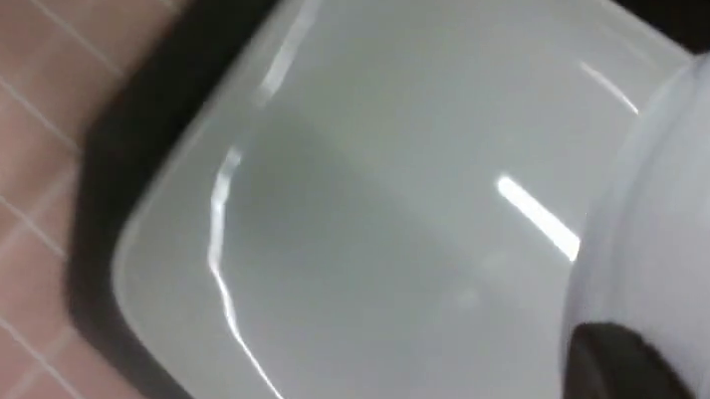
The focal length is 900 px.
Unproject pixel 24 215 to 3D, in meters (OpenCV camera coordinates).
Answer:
(-0.152, 0.007, 0.411)

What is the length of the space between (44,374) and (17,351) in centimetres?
1.6

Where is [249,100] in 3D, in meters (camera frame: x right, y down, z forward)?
(-0.048, -0.044, 0.404)

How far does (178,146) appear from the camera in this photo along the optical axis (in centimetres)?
39.9

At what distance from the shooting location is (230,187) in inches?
15.84

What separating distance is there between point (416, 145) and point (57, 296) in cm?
17.5

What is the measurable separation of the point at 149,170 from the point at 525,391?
188mm

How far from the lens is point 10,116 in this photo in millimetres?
416

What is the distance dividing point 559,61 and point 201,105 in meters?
0.160

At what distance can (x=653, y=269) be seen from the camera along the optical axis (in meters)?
0.117

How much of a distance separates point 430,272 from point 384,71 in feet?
0.301

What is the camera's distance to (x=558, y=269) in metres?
0.390

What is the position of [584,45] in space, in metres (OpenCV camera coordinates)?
(0.100, -0.068, 0.397)

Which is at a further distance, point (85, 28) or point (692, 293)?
point (85, 28)

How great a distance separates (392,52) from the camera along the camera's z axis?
405 millimetres

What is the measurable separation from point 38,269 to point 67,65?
0.096 meters

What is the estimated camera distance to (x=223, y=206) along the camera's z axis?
401 millimetres

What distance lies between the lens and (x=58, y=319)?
15.93 inches

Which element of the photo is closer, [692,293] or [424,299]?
[692,293]

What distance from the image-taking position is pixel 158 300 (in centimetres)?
39.1
